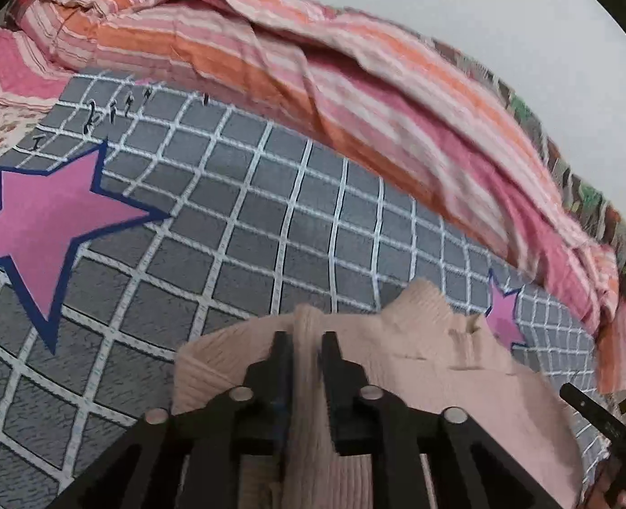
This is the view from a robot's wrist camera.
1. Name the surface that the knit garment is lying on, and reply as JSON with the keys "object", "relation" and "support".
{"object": "knit garment", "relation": "on", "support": "grey checked bedspread with stars"}
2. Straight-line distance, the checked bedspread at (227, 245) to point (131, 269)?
About 7.0 cm.
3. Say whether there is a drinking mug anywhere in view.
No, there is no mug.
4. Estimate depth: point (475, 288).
About 28.0 cm.
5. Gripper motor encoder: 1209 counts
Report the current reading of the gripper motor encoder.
The gripper motor encoder reads 1209 counts.
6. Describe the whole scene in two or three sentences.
A pale pink ribbed garment lies on a grey bedspread with a white grid pattern and pink stars edged in dark blue. Black gripper fingers reach in from the bottom of the view, close to the garment. Behind it is a rumpled striped cloth in pink, orange and white, with a plain pale surface beyond.
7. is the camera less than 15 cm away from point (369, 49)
No.
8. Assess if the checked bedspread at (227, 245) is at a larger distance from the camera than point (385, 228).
No.
